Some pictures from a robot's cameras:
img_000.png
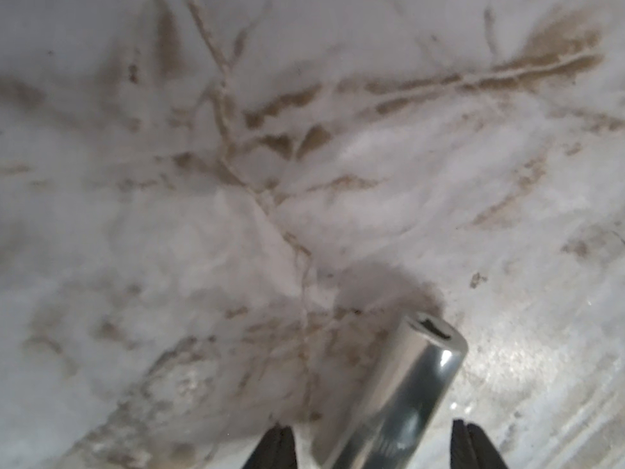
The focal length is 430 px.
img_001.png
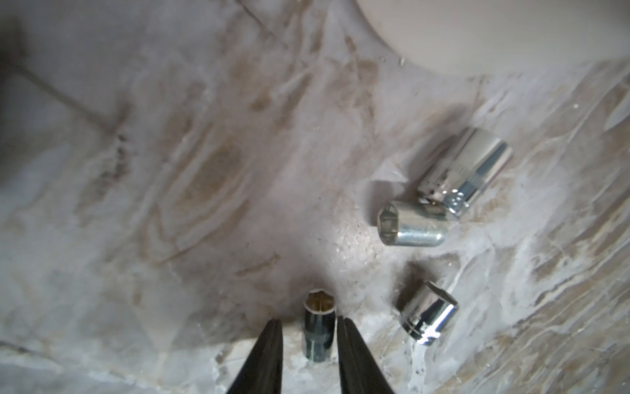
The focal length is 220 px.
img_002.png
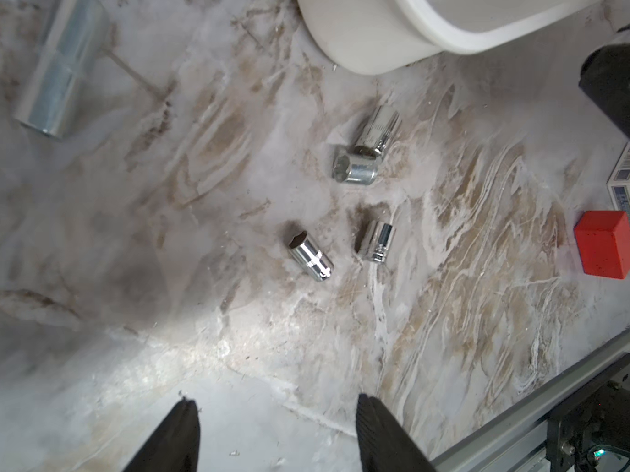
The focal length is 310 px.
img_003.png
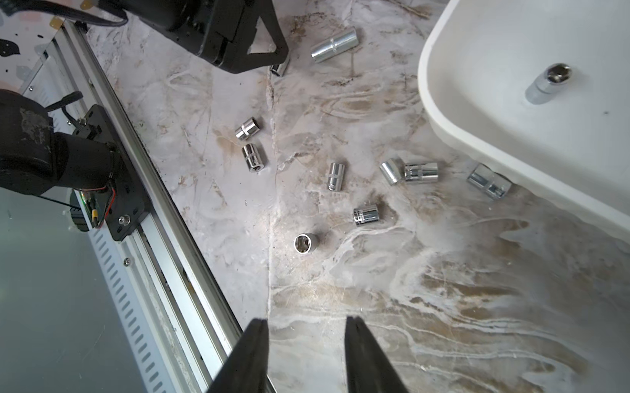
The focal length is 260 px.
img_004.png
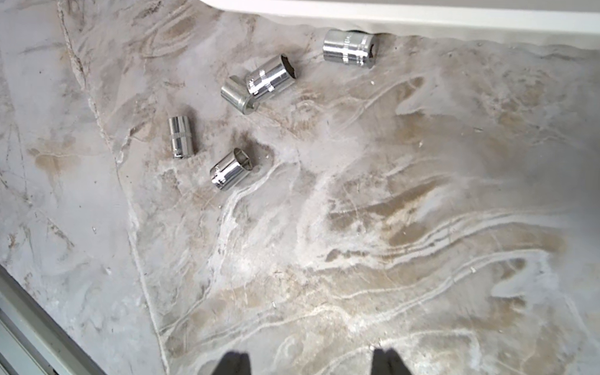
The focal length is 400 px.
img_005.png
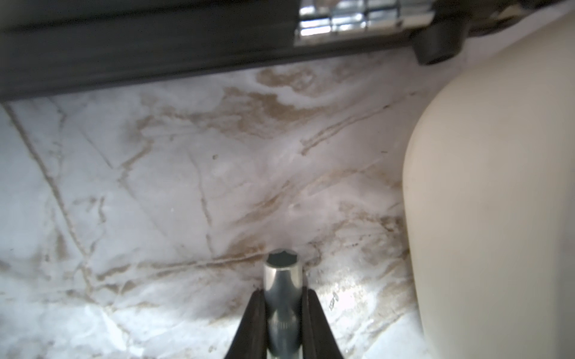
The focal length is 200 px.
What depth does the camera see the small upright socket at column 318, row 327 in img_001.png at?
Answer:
8.8cm
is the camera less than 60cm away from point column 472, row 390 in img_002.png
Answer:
Yes
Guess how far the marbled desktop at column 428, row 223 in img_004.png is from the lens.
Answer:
20.1cm
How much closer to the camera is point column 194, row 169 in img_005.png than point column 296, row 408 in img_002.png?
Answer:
9.1cm
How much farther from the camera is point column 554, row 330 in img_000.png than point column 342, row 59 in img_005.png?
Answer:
2.2cm
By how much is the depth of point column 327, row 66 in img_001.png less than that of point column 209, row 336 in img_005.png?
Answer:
3.0cm
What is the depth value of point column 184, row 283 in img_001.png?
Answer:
8.6cm
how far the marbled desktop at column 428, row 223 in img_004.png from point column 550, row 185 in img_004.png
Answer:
5.7cm
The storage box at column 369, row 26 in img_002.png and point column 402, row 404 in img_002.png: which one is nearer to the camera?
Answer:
The storage box at column 369, row 26 in img_002.png
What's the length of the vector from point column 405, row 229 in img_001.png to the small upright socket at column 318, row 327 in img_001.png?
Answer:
4.9cm
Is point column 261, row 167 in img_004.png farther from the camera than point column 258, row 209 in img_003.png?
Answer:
No
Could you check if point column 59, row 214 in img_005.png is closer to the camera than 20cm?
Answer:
Yes
